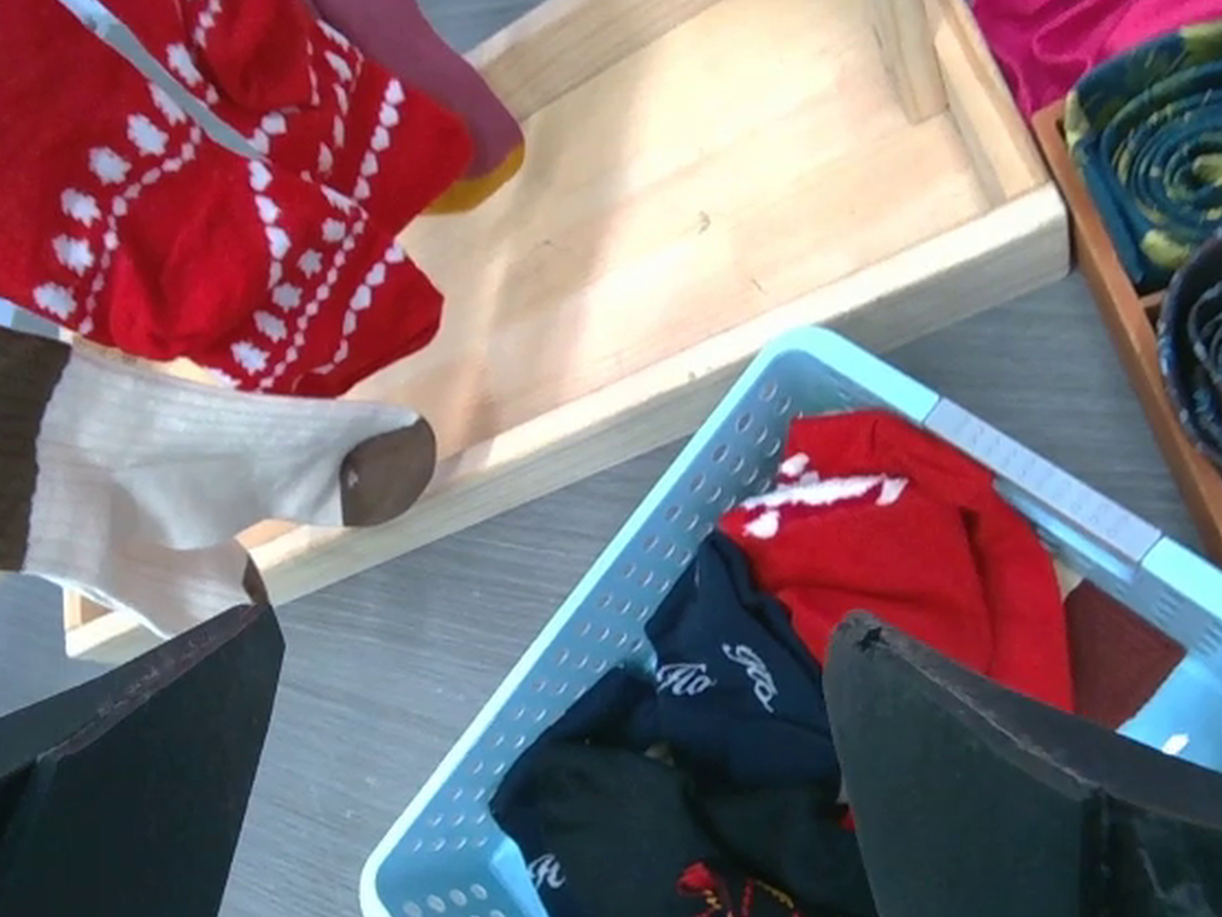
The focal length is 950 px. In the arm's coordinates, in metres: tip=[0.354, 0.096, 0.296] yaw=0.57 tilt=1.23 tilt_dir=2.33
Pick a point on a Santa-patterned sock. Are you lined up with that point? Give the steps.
Santa-patterned sock: at (337, 124)
Going straight down, the gripper lands at: (878, 741)
Error right in the image ≈ -0.137 m
Error up in the image ≈ 0.214 m
Image right, in the arm's axes = (cos(yaw), sin(yaw)) = (cos(0.57), sin(0.57)) = (0.842, 0.540)
Image up, in the arm's axes = (-sin(yaw), cos(yaw)) = (-0.540, 0.842)
Move = error right * image right + error up * image up = -0.137 * (0.842, 0.540) + 0.214 * (-0.540, 0.842) = (-0.231, 0.106) m
New position = tip + move = (0.354, 0.096) + (-0.231, 0.106) = (0.123, 0.202) m
Length of the move = sqrt((-0.231)^2 + 0.106^2) = 0.254 m
Lined up (within 0.02 m)? 0.254 >= 0.02, so no
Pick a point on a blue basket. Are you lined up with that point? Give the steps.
Blue basket: at (440, 874)
Going straight down, the gripper lands at: (878, 741)
Error right in the image ≈ -0.188 m
Error up in the image ≈ -0.053 m
Image right, in the arm's axes = (cos(yaw), sin(yaw)) = (cos(0.57), sin(0.57)) = (0.842, 0.540)
Image up, in the arm's axes = (-sin(yaw), cos(yaw)) = (-0.540, 0.842)
Move = error right * image right + error up * image up = -0.188 * (0.842, 0.540) + (-0.053) * (-0.540, 0.842) = (-0.130, -0.146) m
New position = tip + move = (0.354, 0.096) + (-0.130, -0.146) = (0.224, -0.050) m
Length of the move = sqrt((-0.130)^2 + (-0.146)^2) = 0.195 m
Lined up (within 0.02 m)? 0.195 >= 0.02, so no
